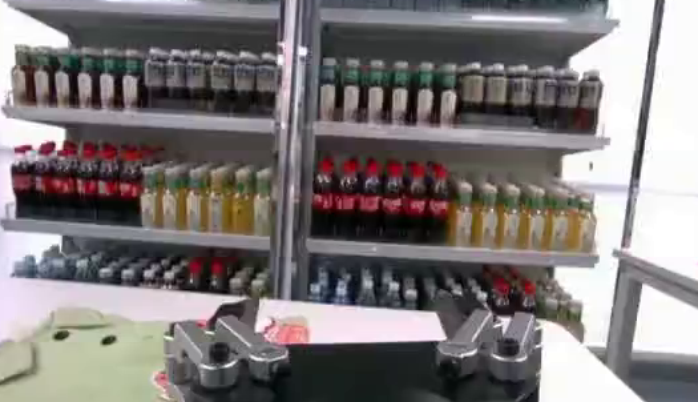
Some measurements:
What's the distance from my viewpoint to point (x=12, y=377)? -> roughly 33.9 cm
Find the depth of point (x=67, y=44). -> roughly 185.8 cm
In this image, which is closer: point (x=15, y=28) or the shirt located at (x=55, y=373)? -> the shirt located at (x=55, y=373)
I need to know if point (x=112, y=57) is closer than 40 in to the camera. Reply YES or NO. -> NO
